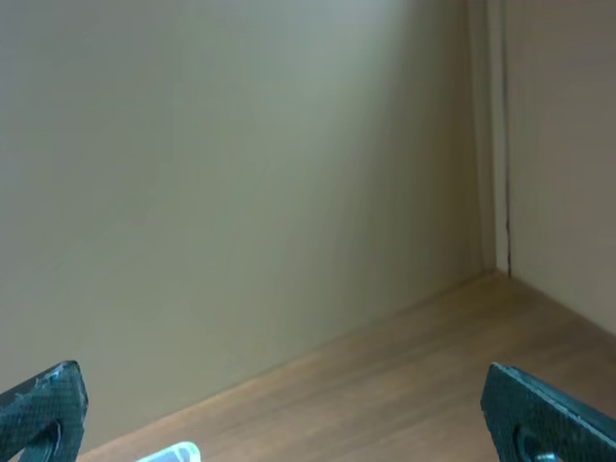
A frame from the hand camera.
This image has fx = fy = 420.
[request] Determine whether pixel (291, 419) or pixel (384, 277) is closer to the camera.
[reply] pixel (291, 419)
[request] Pick the farther one: pixel (605, 321) or pixel (390, 285).
[reply] pixel (390, 285)
[request] Need depth of pixel (465, 359) from the camera. Report lengths in inches. Leave out the unit.
[reply] 28.2
[request] Camera-to-pixel (7, 78) range? Report lengths in inches. Leave out the unit.
[reply] 20.4
[request] If I'm looking through this camera, how far away is pixel (46, 102)? Report lengths in inches. Leave out the unit.
[reply] 21.4
[request] Estimate the true distance between pixel (390, 285) and pixel (384, 277). Report lengths in inches. Leave out the unit.
[reply] 1.0
[request] Kindly provide the distance between pixel (7, 78) and pixel (291, 419). Report lengths in inches. Leave out the unit.
[reply] 25.8
[request] Let me check the distance from pixel (46, 102) to pixel (605, 321). Report lengths in inches. Leave out the unit.
[reply] 35.7
